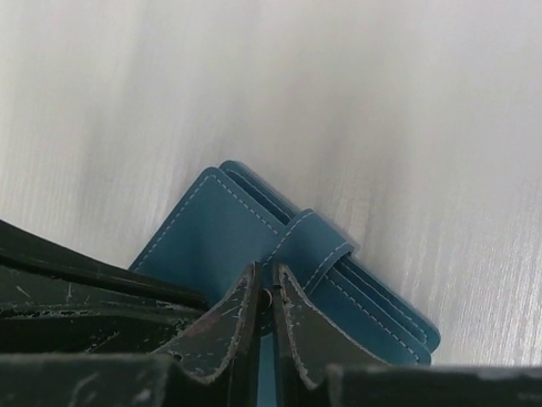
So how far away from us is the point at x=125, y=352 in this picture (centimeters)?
Around 13.4 cm.
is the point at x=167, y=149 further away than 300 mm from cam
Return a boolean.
false
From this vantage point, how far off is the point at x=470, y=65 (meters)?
Around 0.146 m.
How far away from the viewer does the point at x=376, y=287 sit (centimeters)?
I'd estimate 14.7 cm.
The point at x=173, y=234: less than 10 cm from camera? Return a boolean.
false
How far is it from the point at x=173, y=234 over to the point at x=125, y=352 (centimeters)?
I'd say 4.8 cm.
